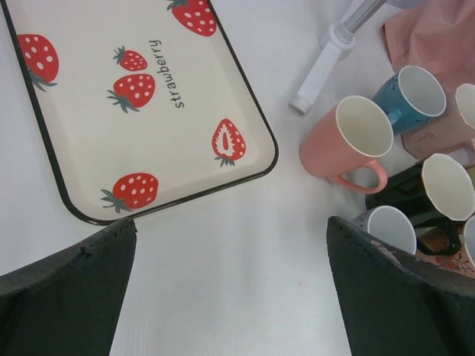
In this photo, which edge of the glossy ceramic pink mug near <329, 162> faces toward the blue mug near <410, 97>: left or right? Answer: right
Which way in the image should the blue mug near <410, 97> be dragged so it ends up nearer the glossy ceramic pink mug near <329, 162>, left or right? Answer: left
